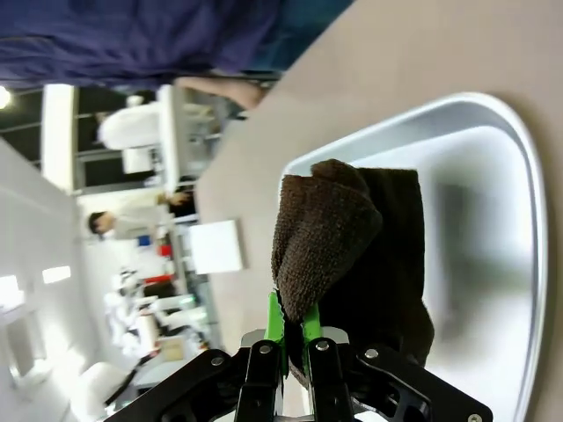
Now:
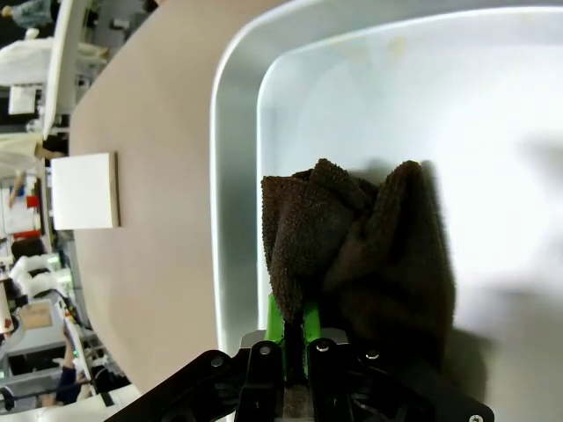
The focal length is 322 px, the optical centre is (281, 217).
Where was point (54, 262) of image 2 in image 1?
[188, 302]
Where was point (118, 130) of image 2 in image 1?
[237, 203]
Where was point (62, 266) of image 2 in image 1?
[197, 305]
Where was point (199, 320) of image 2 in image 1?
hidden
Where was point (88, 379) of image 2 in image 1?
hidden
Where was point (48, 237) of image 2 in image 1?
[182, 281]
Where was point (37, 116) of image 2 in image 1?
[155, 173]
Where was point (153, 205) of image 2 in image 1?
[266, 255]
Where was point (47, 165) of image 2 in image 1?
[175, 219]
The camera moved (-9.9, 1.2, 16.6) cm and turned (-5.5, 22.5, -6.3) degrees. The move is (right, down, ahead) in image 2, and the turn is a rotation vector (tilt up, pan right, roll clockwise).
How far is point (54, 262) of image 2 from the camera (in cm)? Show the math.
Match in image 1: (188, 302)
Lens distortion: too large to triangulate
Depth: about 198.1 cm
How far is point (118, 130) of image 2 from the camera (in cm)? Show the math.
Match in image 1: (237, 203)
Lens distortion: too large to triangulate
Depth: about 40.2 cm
